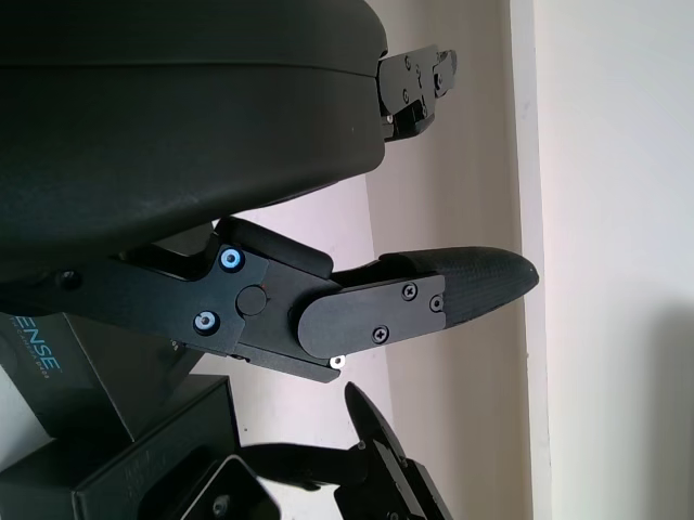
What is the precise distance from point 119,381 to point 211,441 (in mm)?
61

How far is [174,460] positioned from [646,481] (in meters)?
0.582

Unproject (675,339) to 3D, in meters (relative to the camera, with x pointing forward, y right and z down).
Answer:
(0.454, 0.355, 0.091)

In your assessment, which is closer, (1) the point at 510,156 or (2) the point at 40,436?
(2) the point at 40,436

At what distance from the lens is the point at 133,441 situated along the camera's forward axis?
0.144 metres

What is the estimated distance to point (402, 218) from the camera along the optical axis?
19.28 inches

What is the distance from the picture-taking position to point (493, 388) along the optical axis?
1.690 ft

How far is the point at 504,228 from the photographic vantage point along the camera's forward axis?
17.83 inches

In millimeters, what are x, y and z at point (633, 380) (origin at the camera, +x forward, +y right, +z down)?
(479, 327, 143)

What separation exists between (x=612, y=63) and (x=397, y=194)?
0.242 metres

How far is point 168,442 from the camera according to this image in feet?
0.522

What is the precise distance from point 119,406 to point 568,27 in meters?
0.480

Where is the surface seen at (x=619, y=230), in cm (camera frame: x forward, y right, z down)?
(44.1, 28.6, -2.6)

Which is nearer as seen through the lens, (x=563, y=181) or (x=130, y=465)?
(x=130, y=465)

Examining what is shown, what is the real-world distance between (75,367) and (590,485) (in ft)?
2.011

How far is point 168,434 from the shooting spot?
159mm

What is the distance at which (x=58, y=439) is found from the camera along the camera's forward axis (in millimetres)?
148

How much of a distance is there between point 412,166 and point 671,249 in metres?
0.279

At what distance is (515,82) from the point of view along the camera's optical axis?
16.02 inches

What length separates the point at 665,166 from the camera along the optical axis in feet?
1.358

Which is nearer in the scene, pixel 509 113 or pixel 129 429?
pixel 129 429
